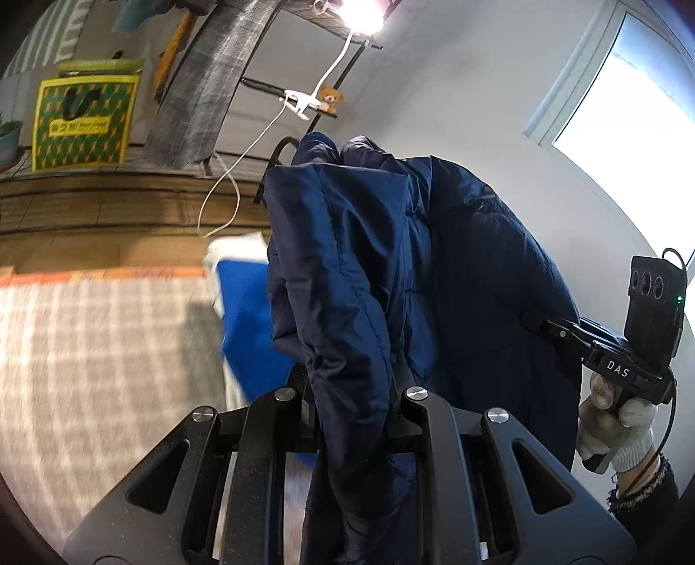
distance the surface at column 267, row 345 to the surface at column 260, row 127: 1229 mm.
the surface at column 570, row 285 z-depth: 658 mm.
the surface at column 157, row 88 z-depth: 429 mm.
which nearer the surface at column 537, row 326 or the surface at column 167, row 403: The surface at column 537, row 326.
